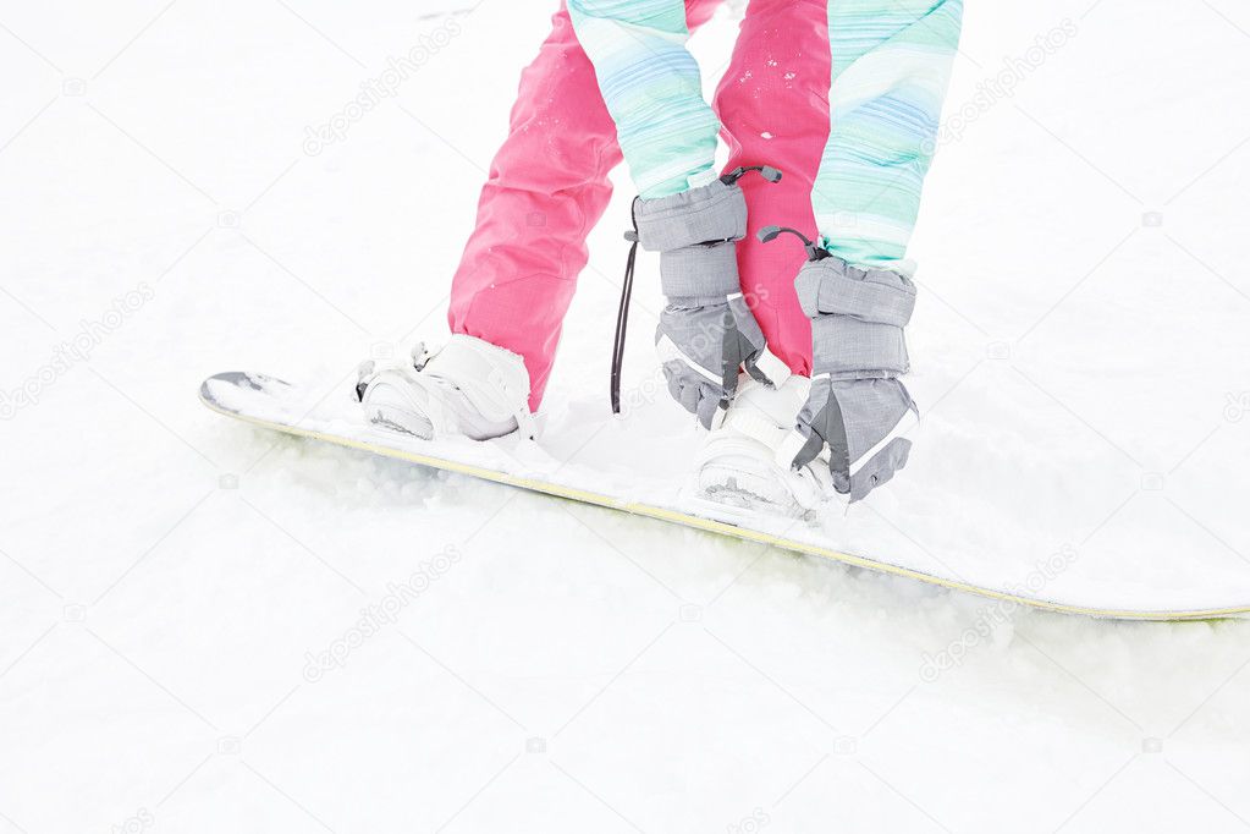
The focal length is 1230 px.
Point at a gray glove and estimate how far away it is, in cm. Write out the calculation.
Pixel: (853, 369)
Endpoints: (846, 262), (860, 497)
Size in pixels = sqrt((860 - 846)**2 + (497 - 262)**2) = 235 px
Actual size ~ 26.8 cm
Distance from the camera = focal length * actual size / size in pixels = 1230 * 26.8 / 235 = 140.3 cm
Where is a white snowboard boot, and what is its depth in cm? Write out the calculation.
Pixel: (450, 393)
Endpoints: (357, 393), (529, 391)
Size in pixels = sqrt((529 - 357)**2 + (393 - 391)**2) = 172 px
Actual size ~ 23.6 cm
Distance from the camera = focal length * actual size / size in pixels = 1230 * 23.6 / 172 = 168.8 cm
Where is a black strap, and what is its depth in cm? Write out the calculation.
Pixel: (623, 317)
Endpoints: (614, 411), (632, 209)
Size in pixels = sqrt((632 - 614)**2 + (411 - 209)**2) = 203 px
Actual size ~ 27.8 cm
Distance from the camera = focal length * actual size / size in pixels = 1230 * 27.8 / 203 = 168.4 cm
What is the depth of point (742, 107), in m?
1.56
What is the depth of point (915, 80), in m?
1.32
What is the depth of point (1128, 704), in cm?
136.4
